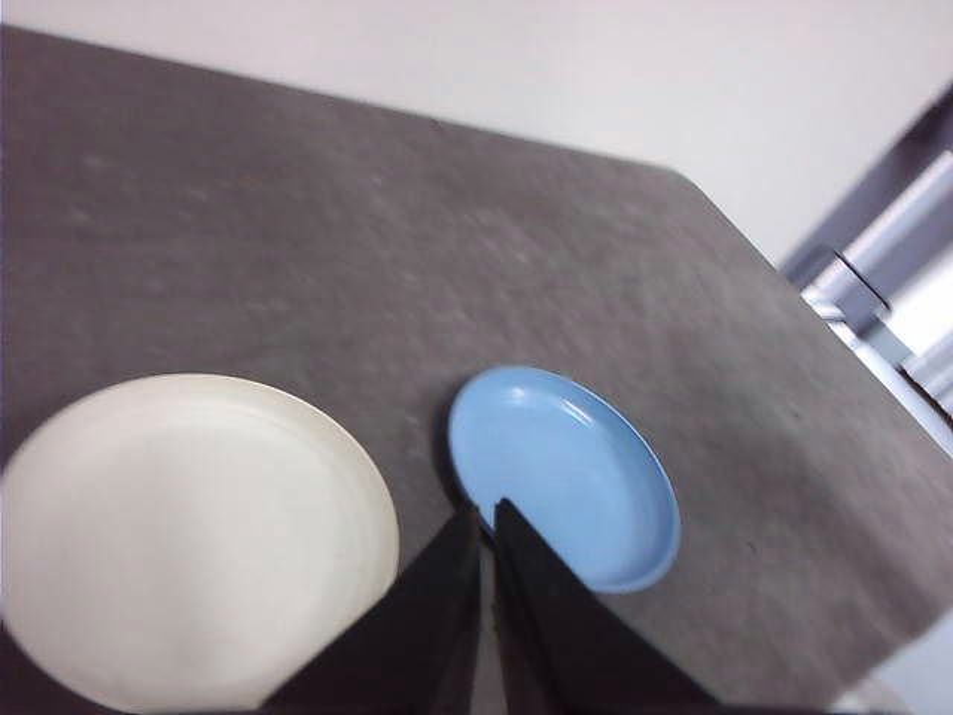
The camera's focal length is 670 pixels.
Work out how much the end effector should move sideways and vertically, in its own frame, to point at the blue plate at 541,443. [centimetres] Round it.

right by 4; down by 19

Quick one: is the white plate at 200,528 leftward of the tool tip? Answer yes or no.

yes

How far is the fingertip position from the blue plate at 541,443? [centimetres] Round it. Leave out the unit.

43

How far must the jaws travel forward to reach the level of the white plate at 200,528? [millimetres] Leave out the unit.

219

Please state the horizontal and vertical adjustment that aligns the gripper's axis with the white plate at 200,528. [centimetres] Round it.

left by 16; down by 15

